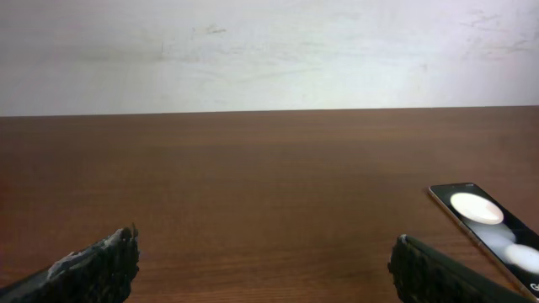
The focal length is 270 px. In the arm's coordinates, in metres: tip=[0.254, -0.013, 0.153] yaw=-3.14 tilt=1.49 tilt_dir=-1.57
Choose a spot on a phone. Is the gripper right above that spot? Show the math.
Phone: at (502, 236)
Going straight down, the gripper lands: below the picture
Error right in the picture ≈ 0.262 m
Error up in the picture ≈ 0.152 m
Picture right, in the arm's axes = (cos(yaw), sin(yaw)) = (cos(-3.14), sin(-3.14)) = (-1.000, -0.002)
Picture up, in the arm's axes = (-sin(yaw), cos(yaw)) = (0.002, -1.000)
Move = error right · picture right + error up · picture up = 0.262 · (-1.000, -0.002) + 0.152 · (0.002, -1.000) = (-0.262, -0.153) m
New position = tip + move = (0.254, -0.013) + (-0.262, -0.153) = (-0.008, -0.166) m
Length of the move = √((-0.262)² + (-0.153)²) = 0.303 m
Lined up (within 0.02 m)? 0.303 ≥ 0.02, so no
